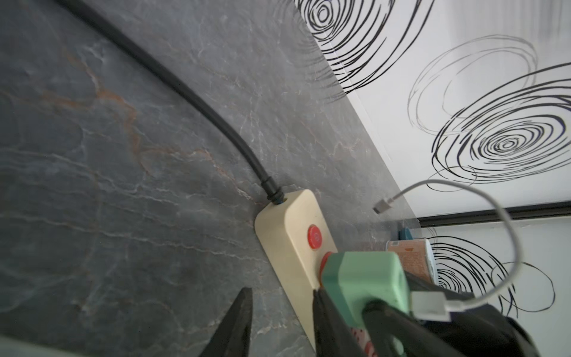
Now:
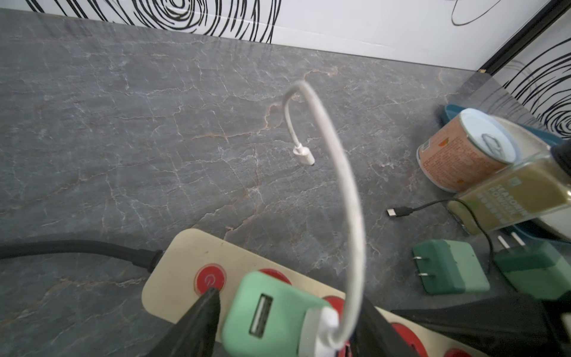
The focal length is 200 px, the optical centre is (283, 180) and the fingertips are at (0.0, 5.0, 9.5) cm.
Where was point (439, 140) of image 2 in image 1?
[406, 246]
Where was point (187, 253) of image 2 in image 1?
[309, 207]
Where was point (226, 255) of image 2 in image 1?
[323, 227]
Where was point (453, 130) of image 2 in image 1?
[418, 246]
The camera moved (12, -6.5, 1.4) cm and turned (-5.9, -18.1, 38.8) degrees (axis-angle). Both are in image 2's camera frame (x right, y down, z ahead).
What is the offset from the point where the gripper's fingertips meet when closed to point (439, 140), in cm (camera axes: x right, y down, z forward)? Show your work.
In image 1: (406, 246)
Lens distortion: small
Corrected for the turn = (406, 246) rotated by (5.9, 18.1, -38.8) degrees = (527, 98)
Parallax in x = 527 - 439 = 88 px
Pixels from centre = 527 - 283 = 244 px
Depth = (focal length * move right - pixels from centre * move ahead) / parallax = (200 * 12 - 244 * 1.4) / 88 = (2400 - 341.6) / 88 = 2058.4 / 88 = 23.4 cm
Right of the camera: about 18.3 cm
Down from the camera: about -4.4 cm
From the fingertips = (right, down, depth) - fingertips = (18.3, -4.4, 23.4) - (0.0, 5.0, 9.5) = (18.3, -9.4, 13.9) cm
Is that point where the fingertips would close? no
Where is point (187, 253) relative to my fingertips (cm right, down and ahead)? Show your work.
In image 1: (309, 207)
Lens distortion: small
Corrected for the turn = (309, 207) rotated by (5.9, 18.1, -38.8) degrees = (379, 143)
Parallax in x = 379 - 187 = 192 px
Pixels from centre = 379 - 283 = 96 px
Depth = (focal length * move right - pixels from centre * move ahead) / parallax = (200 * 12 - 96 * 1.4) / 192 = (2400 - 134.4) / 192 = 2265.6 / 192 = 11.8 cm
Right of the camera: about -5.7 cm
Down from the camera: about 4.0 cm
From the fingertips = (right, down, depth) - fingertips = (-5.7, 4.0, 11.8) - (0.0, 5.0, 9.5) = (-5.7, -1.0, 2.3) cm
Is that point where the fingertips would close? no
